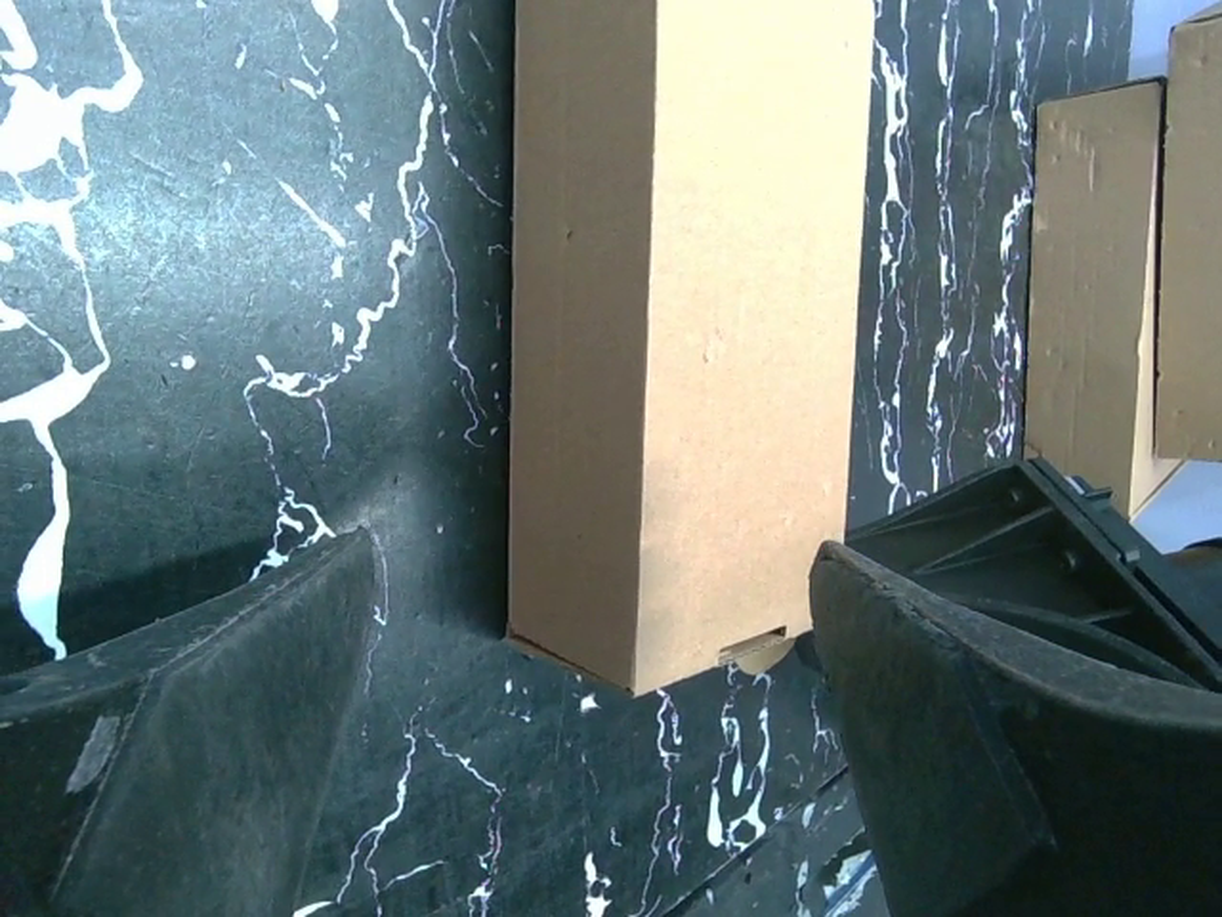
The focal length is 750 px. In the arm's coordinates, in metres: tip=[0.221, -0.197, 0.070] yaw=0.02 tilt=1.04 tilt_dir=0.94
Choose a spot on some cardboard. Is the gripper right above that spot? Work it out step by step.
Cardboard: pixel (690, 172)
Where the gripper would land: (433, 521)
Gap right in the image: about 0.033 m
Gap up in the image: about 0.080 m
Image right, in the arm's axes = (cos(yaw), sin(yaw)) = (cos(0.02), sin(0.02)) = (1.000, 0.020)
Image up, in the arm's axes = (-sin(yaw), cos(yaw)) = (-0.020, 1.000)
Move = gap right * image right + gap up * image up = 0.033 * (1.000, 0.020) + 0.080 * (-0.020, 1.000) = (0.031, 0.081) m
Target = tip + move = (0.221, -0.197) + (0.031, 0.081) = (0.252, -0.116) m
Length of the move = sqrt(0.031^2 + 0.081^2) = 0.087 m
Lined up (within 0.02 m)? 0.087 >= 0.02, so no
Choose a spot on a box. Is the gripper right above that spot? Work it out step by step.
Box: pixel (1093, 316)
Where the gripper would land: (433, 521)
Gap right in the image: about 0.439 m
Gap up in the image: about 0.074 m
Image right, in the arm's axes = (cos(yaw), sin(yaw)) = (cos(0.02), sin(0.02)) = (1.000, 0.020)
Image up, in the arm's axes = (-sin(yaw), cos(yaw)) = (-0.020, 1.000)
Move = gap right * image right + gap up * image up = 0.439 * (1.000, 0.020) + 0.074 * (-0.020, 1.000) = (0.438, 0.083) m
Target = tip + move = (0.221, -0.197) + (0.438, 0.083) = (0.659, -0.114) m
Length of the move = sqrt(0.438^2 + 0.083^2) = 0.446 m
Lined up (within 0.02 m)? 0.446 >= 0.02, so no
